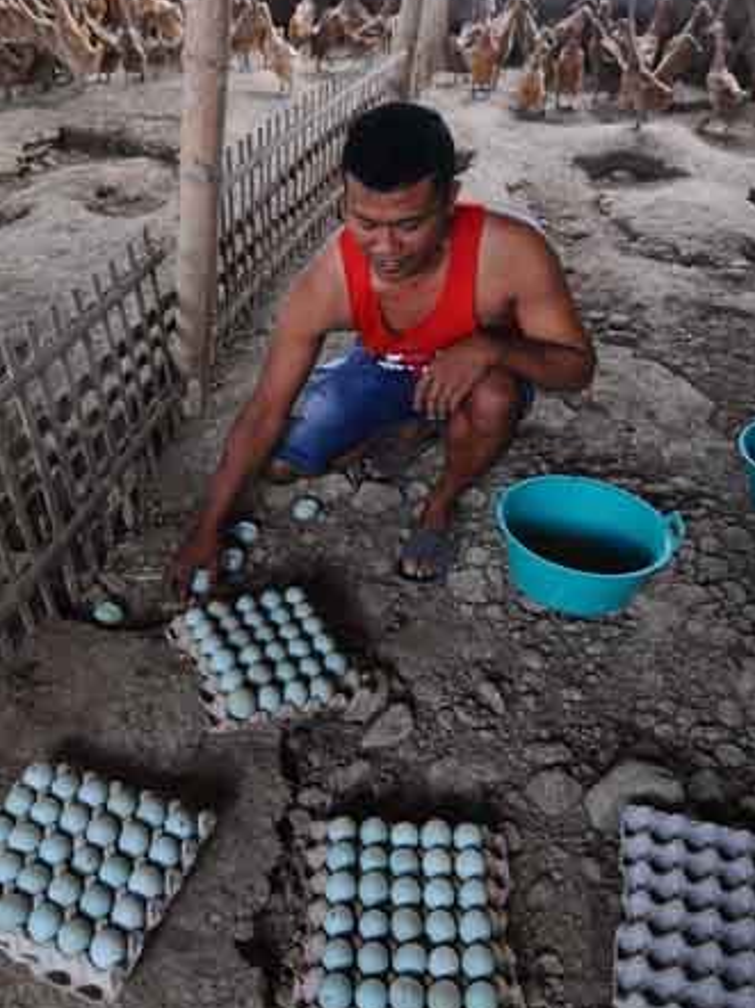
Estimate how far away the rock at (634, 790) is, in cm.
260.2
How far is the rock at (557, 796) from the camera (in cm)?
262.5
